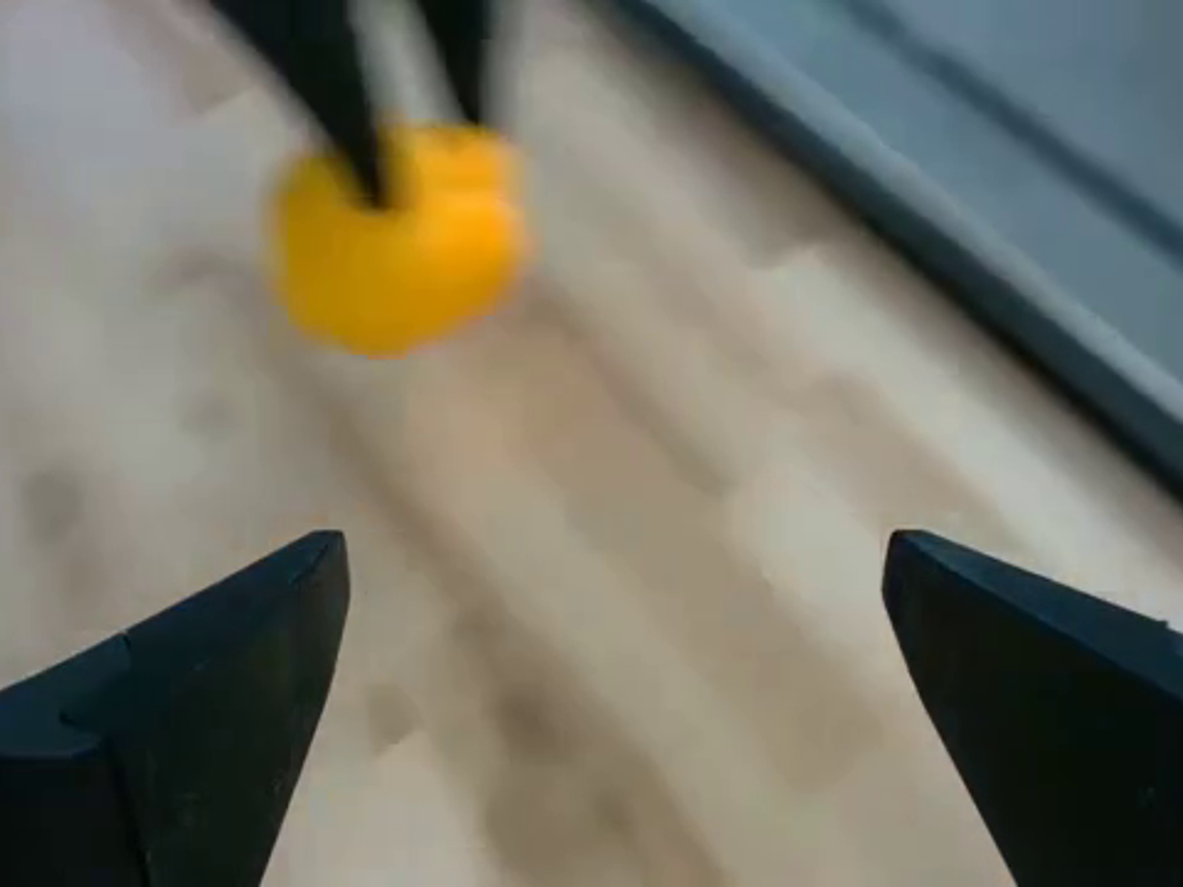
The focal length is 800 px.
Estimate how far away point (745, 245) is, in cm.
36.4
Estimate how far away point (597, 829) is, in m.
0.261
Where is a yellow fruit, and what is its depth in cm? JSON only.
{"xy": [398, 272], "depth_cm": 24.3}
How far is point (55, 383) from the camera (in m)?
0.343
